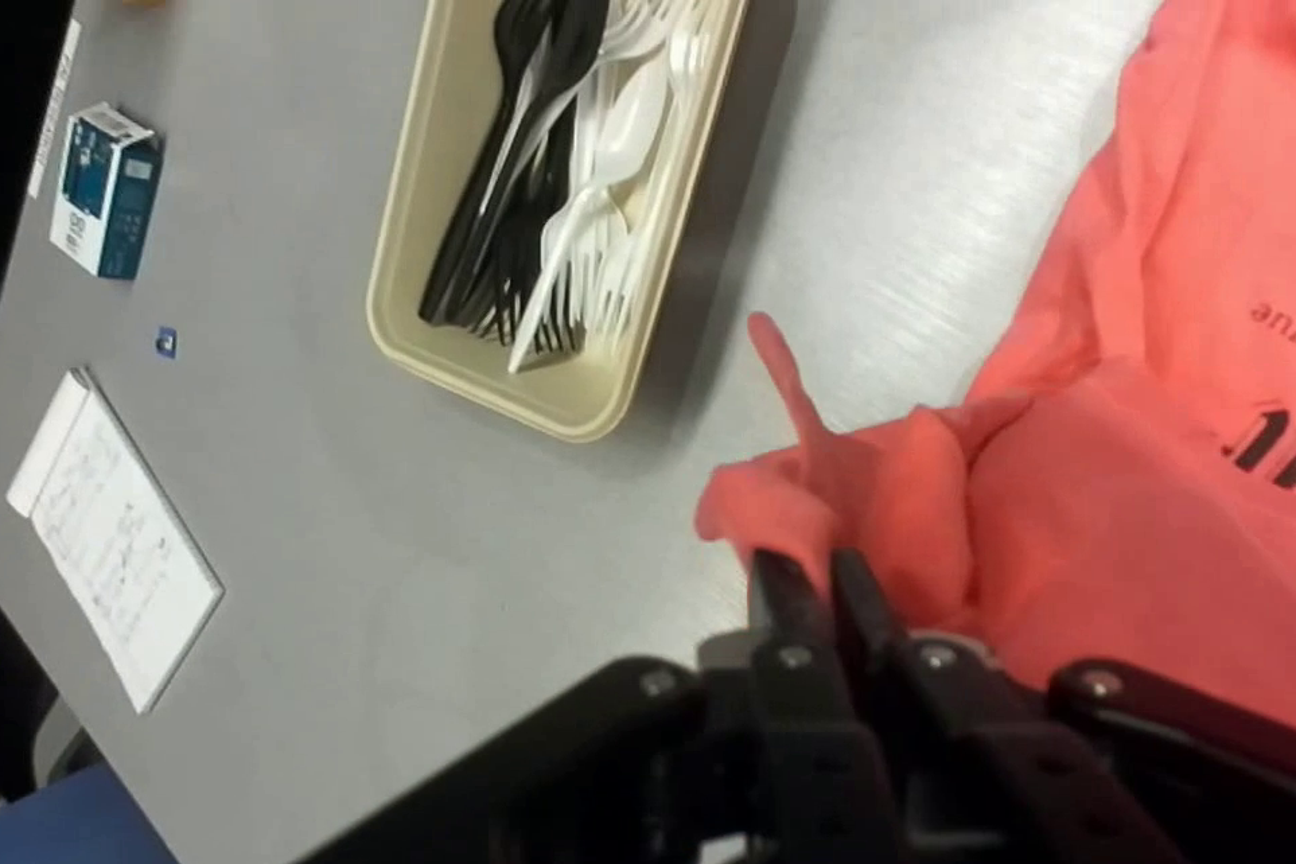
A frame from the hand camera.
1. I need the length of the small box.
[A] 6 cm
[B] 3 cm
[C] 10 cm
[C] 10 cm
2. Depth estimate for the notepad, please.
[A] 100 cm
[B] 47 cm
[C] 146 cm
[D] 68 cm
[D] 68 cm
